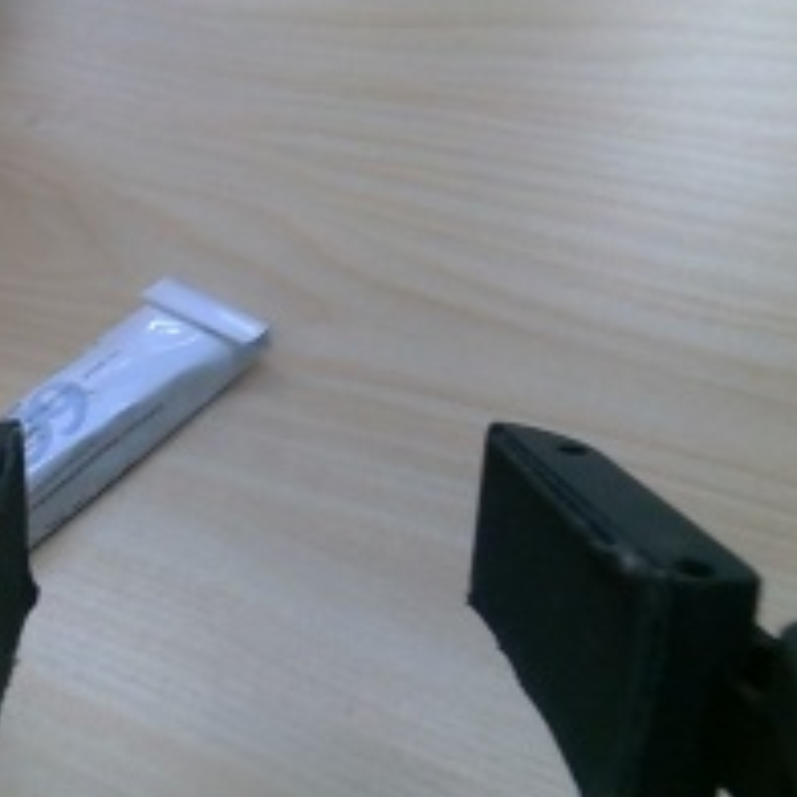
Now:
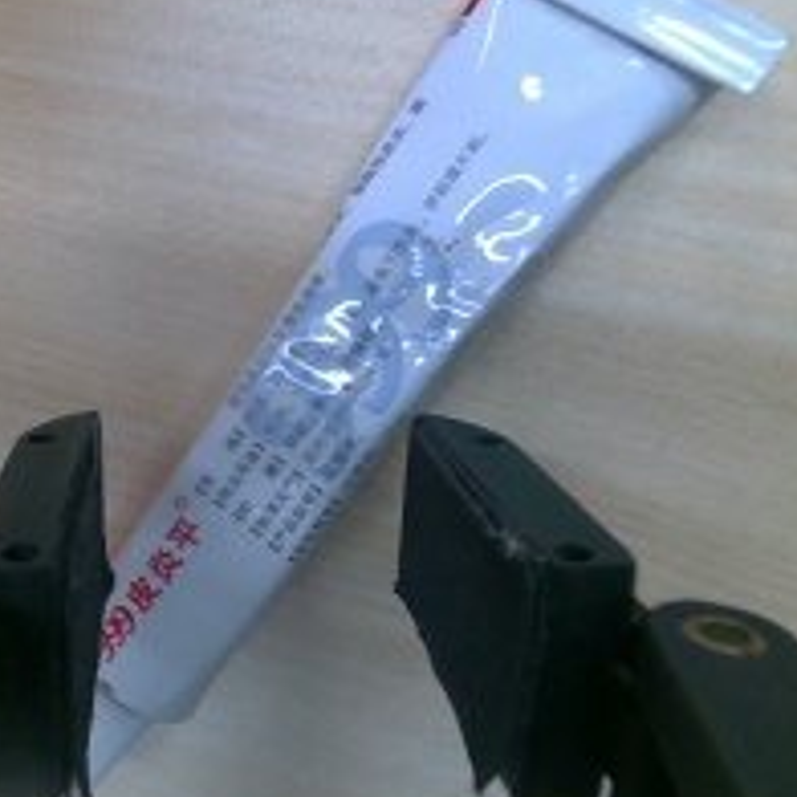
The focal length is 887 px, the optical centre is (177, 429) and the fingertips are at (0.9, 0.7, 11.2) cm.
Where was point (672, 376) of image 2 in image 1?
[232, 511]
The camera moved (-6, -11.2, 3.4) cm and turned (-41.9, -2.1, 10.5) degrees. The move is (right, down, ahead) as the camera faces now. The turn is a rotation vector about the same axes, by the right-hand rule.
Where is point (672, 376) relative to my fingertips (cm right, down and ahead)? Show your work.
In image 1: (232, 511)
Lens distortion: small
Without the rotation = (232, 511) rotated by (41.9, 2.1, -10.5) degrees = (229, -247)
Parallax in y = -247 - 376 = -623 px
Pixels from centre = -247 - 429 = -676 px
Depth = (focal length · move down - pixels from centre · move ahead) / parallax = (887 · (-11.2) - (-676) · 3.4) / (-623) = (-9934.4 - (-2298.4)) / (-623) = -7636 / (-623) = 12.3 cm
Right of the camera = (x - centre x) · depth / focal length = (672 - 177) · 12.3 / 887 = 6.9 cm
Down from the camera = (y - centre y) · depth / focal length = (376 - 429) · 12.3 / 887 = -0.7 cm
From the fingertips = (right, down, depth) - fingertips = (6.9, -0.7, 12.3) - (0.9, 0.7, 11.2) = (6.0, -1.4, 1.1) cm
Between the fingers? no
